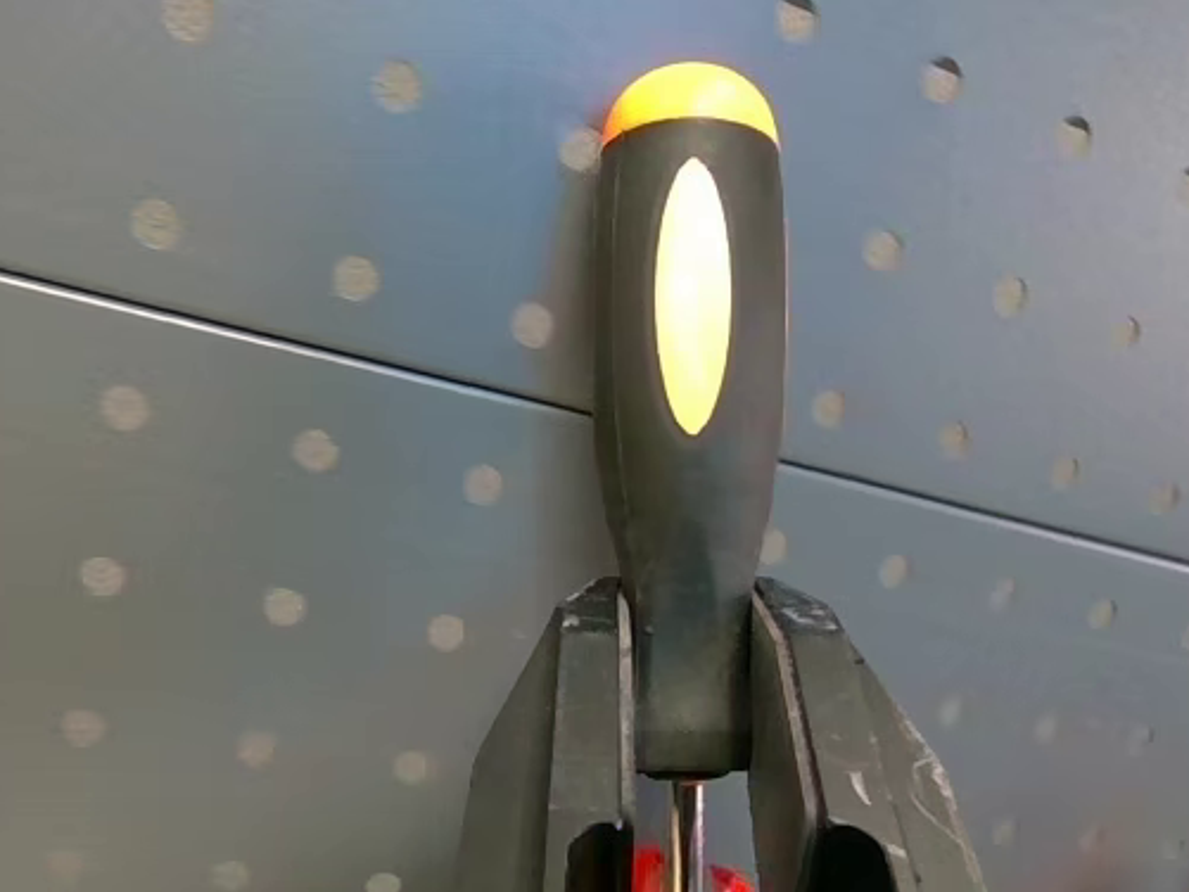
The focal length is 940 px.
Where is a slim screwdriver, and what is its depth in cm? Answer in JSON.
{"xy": [682, 394], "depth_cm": 10.7}
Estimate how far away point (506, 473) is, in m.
0.139
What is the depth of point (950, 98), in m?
0.135
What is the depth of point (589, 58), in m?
0.122
